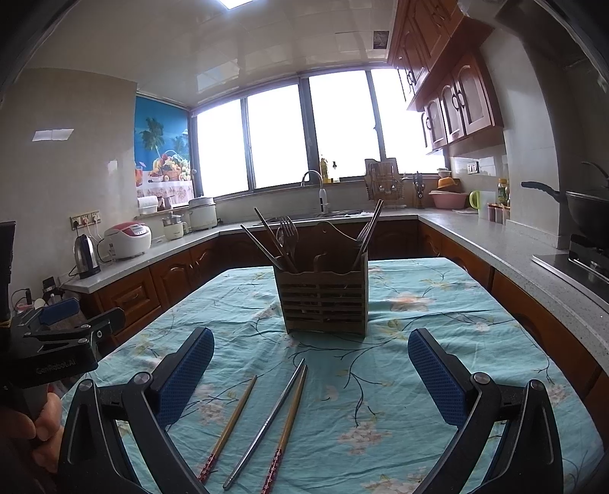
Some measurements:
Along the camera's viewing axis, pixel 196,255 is 1342 millimeters out.
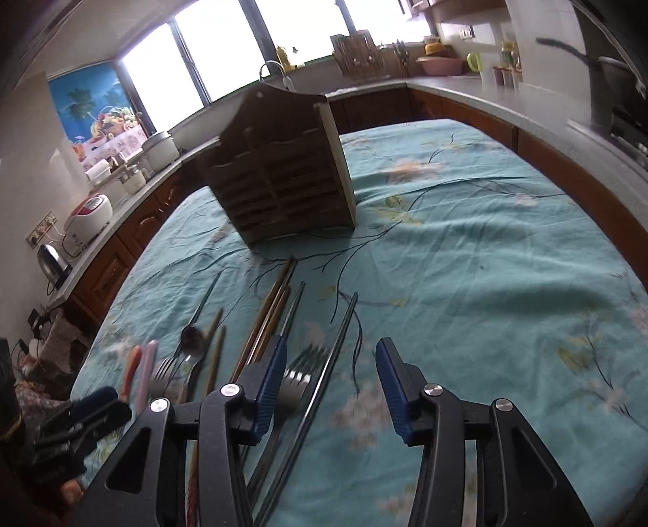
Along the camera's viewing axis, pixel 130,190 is 1139 millimeters out.
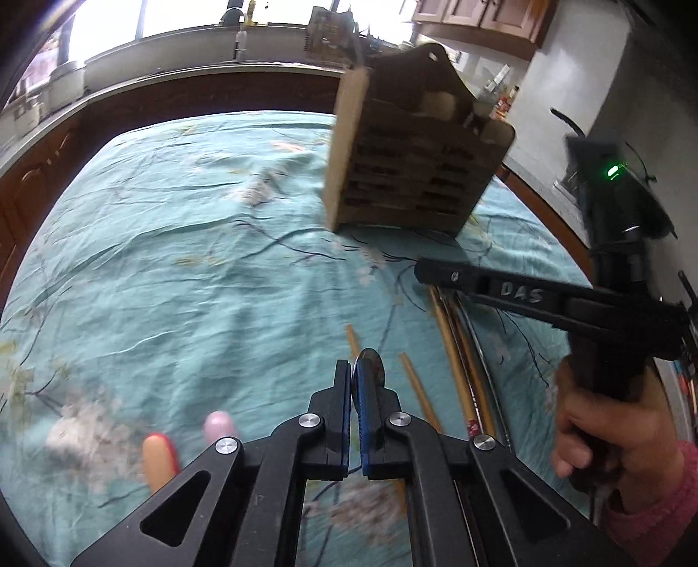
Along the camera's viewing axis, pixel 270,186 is 257 millimeters out.
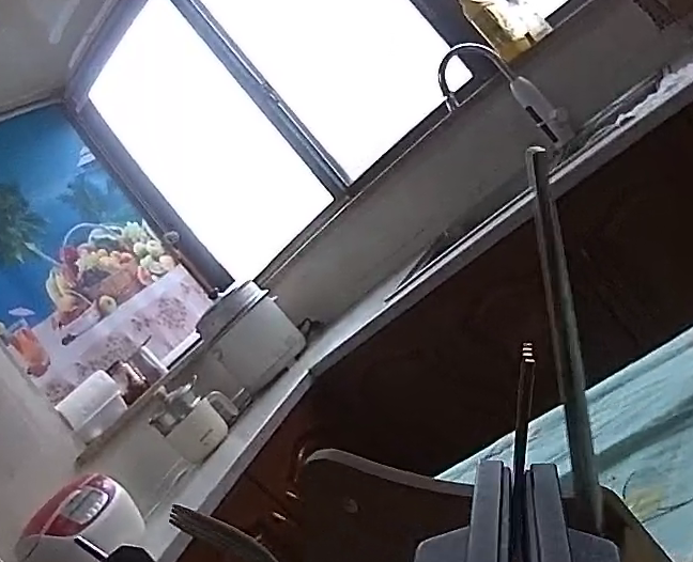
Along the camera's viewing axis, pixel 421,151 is 1793 millimeters out.
